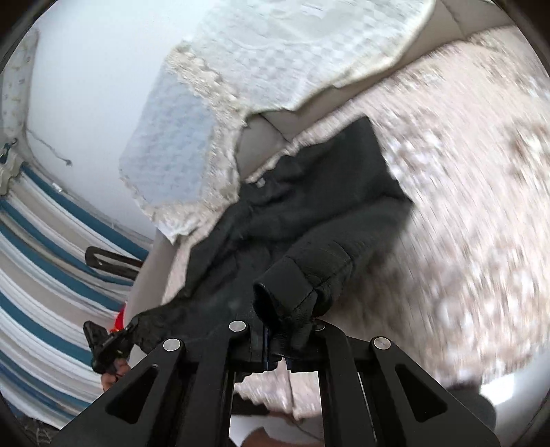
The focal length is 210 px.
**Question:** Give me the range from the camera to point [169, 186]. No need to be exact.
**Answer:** It's roughly 76 centimetres from the lens.

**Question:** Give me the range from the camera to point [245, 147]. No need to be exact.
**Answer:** It's roughly 62 centimetres from the lens.

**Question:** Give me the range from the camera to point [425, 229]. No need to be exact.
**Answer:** It's roughly 19 centimetres from the lens.

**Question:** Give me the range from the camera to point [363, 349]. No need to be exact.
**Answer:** It's roughly 7 centimetres from the lens.

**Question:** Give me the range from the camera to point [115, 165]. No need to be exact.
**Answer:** It's roughly 101 centimetres from the lens.

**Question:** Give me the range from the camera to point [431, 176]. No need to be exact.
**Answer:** It's roughly 21 centimetres from the lens.

